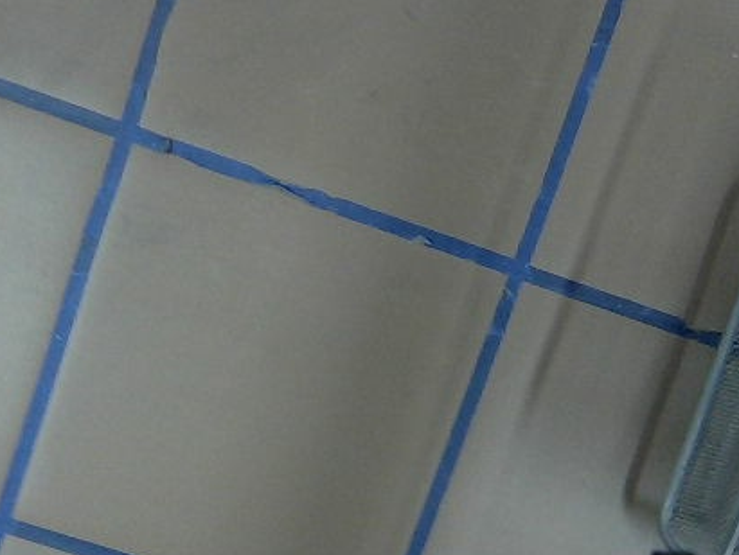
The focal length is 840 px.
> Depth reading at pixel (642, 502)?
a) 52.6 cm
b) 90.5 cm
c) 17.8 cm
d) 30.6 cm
a
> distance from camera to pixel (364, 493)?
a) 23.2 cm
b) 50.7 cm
b
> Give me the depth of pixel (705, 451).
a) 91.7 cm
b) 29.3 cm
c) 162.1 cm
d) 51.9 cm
d
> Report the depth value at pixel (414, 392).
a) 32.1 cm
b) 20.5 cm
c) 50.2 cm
c
